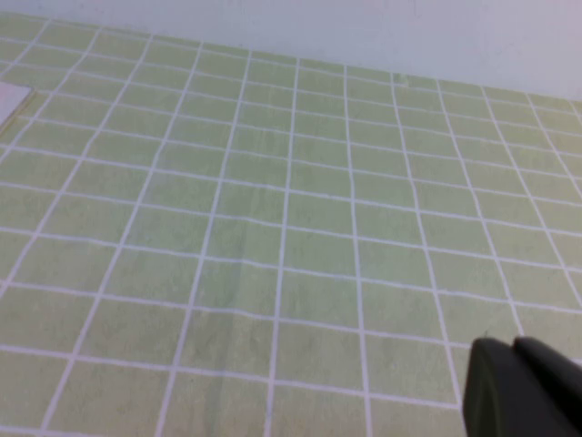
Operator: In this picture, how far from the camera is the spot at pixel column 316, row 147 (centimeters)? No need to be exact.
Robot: 45 cm.
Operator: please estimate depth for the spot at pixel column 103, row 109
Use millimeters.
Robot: 437 mm.
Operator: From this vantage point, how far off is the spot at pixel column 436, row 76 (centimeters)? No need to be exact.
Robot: 58 cm.
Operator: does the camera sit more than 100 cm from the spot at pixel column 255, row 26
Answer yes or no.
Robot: No.
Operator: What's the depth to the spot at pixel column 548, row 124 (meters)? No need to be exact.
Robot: 0.54 m.
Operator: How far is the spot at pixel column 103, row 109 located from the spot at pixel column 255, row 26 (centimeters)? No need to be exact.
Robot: 19 cm.
